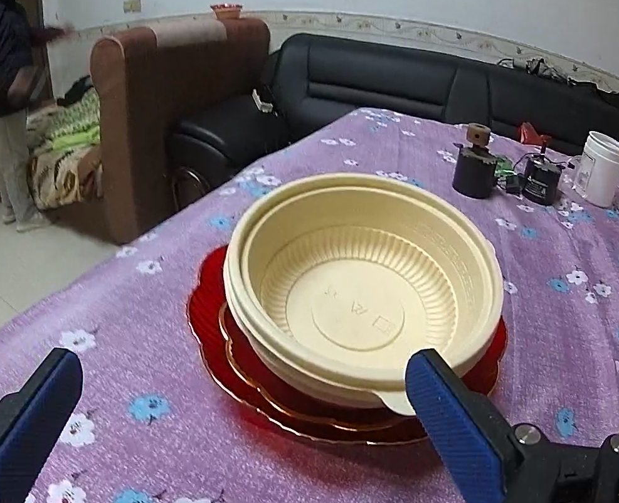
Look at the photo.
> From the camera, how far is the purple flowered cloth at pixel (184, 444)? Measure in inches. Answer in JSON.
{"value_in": 7.3}
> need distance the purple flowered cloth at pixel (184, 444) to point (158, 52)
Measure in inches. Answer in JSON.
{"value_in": 54.3}
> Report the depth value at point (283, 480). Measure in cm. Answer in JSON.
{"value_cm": 17.9}
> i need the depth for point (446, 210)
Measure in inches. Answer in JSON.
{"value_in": 9.1}
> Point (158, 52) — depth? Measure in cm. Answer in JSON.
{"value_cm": 118.6}
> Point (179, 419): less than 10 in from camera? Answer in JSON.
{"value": true}
